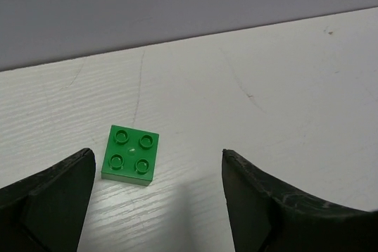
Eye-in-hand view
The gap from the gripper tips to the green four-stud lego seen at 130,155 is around 0.029 m.
